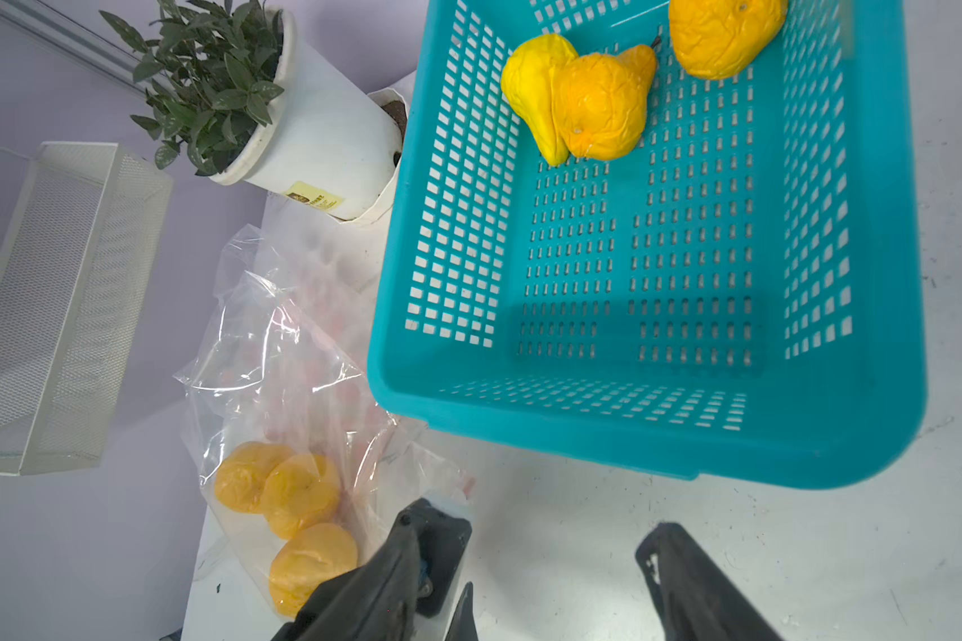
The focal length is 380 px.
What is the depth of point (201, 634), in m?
0.490
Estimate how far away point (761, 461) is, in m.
0.130
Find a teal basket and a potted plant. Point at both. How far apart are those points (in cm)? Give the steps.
Teal basket: pixel (662, 310), depth ~ 26.1 cm
Potted plant: pixel (211, 78), depth ~ 30.8 cm
Offset in the image plane ~ 39.4 cm
Depth offset = 30.8 - 26.1 = 4.7 cm
Total distance = sqrt(offset in the image plane**2 + depth offset**2) = sqrt(39.4**2 + 4.7**2) = 39.7 cm
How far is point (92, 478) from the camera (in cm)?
49.5
